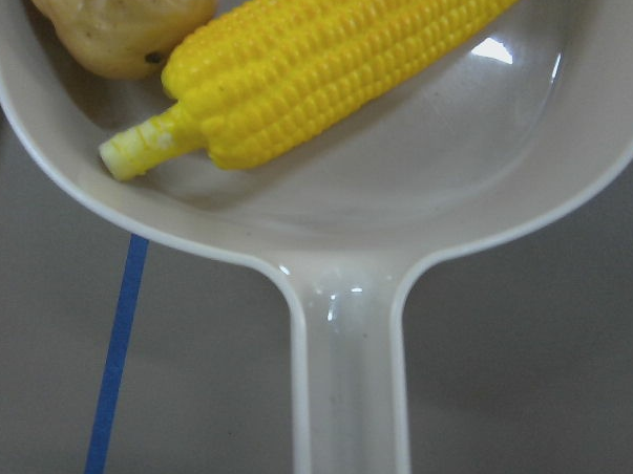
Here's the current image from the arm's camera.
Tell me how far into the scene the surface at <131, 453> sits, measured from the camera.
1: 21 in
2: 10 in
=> 2
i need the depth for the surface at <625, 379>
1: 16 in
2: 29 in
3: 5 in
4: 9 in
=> 4
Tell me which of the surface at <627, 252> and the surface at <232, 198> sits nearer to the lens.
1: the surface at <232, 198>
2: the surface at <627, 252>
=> 1
